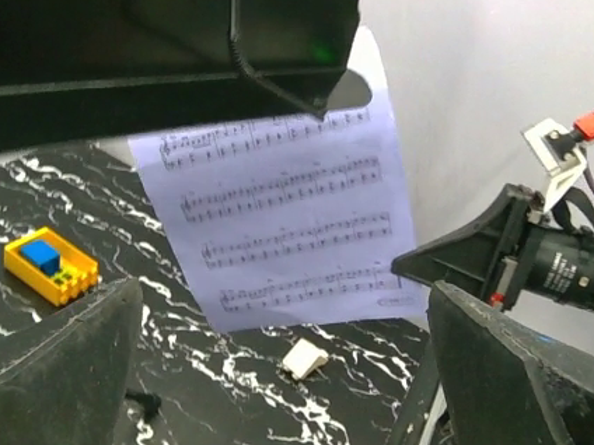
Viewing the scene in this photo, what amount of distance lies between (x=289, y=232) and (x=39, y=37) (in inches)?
11.59

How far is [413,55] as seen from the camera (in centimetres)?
70.2

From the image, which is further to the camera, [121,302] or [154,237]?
[154,237]

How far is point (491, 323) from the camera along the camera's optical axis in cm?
10.9

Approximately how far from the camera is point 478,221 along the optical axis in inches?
17.50

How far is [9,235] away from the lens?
74.0 cm

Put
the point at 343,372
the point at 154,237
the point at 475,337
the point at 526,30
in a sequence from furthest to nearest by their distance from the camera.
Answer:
1. the point at 154,237
2. the point at 343,372
3. the point at 526,30
4. the point at 475,337

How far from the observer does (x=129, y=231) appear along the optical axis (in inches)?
32.31

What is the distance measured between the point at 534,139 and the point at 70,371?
39.9 cm

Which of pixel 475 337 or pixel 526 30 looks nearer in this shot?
pixel 475 337

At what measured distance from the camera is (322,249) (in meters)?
0.465

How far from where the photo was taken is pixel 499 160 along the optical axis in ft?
2.328

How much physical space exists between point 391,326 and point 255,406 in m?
0.269

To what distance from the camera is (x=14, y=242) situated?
689 mm

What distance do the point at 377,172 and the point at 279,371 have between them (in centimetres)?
34.0

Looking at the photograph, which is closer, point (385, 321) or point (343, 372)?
point (343, 372)

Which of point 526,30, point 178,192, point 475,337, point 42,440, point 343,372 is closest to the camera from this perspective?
point 42,440

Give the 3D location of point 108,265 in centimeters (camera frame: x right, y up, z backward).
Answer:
(-25.9, -5.9, -75.0)

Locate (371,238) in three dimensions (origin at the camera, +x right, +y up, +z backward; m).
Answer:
(0.064, -0.014, -0.473)

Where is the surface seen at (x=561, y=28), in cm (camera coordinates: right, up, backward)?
(29.7, 21.8, -61.7)

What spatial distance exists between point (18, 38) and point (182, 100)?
0.063 m

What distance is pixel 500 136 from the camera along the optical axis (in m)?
0.696
